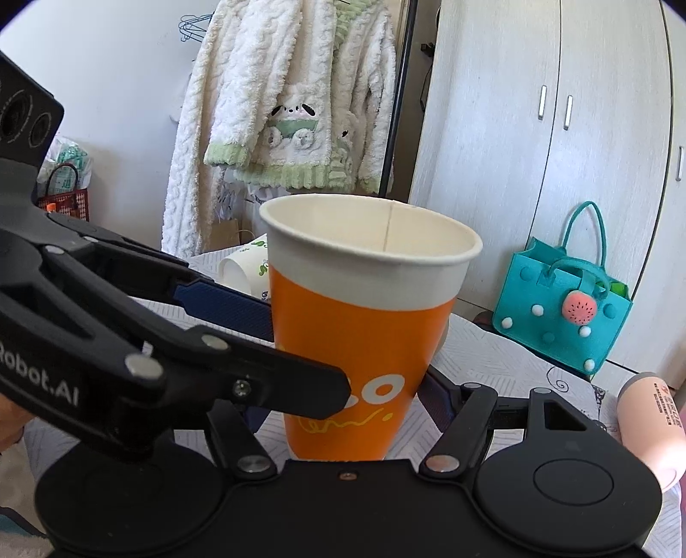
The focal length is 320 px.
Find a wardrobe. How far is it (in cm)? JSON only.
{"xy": [549, 105], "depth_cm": 57.5}
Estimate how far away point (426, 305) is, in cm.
8.7
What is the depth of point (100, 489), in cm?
3.7
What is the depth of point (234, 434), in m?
0.065
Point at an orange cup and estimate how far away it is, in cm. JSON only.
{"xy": [368, 276], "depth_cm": 7.9}
